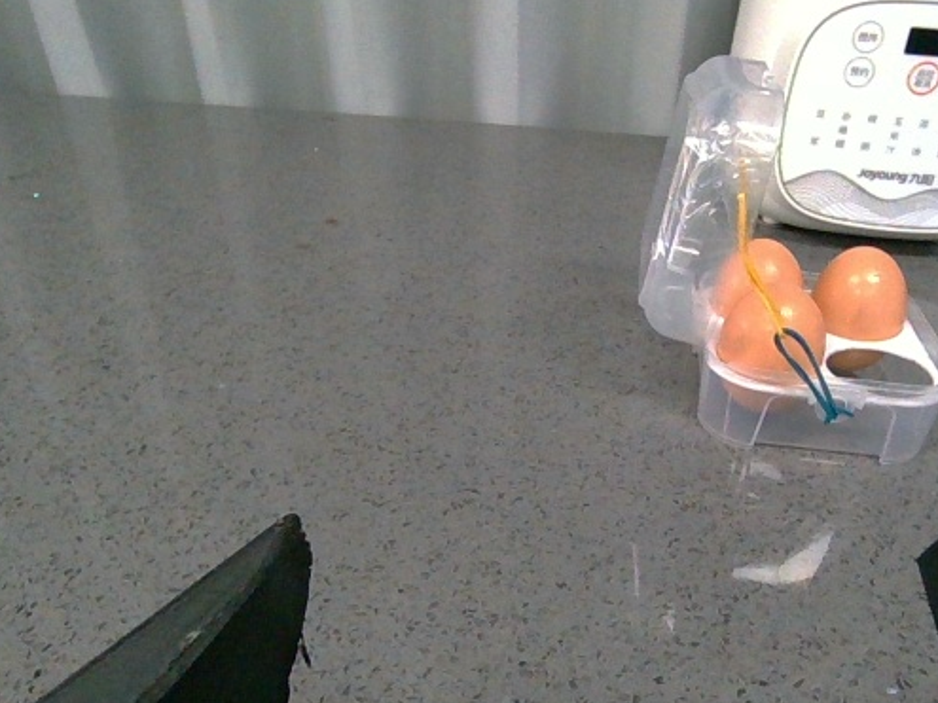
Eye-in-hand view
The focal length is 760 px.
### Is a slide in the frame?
No

### Can you see the big cream appliance?
Yes

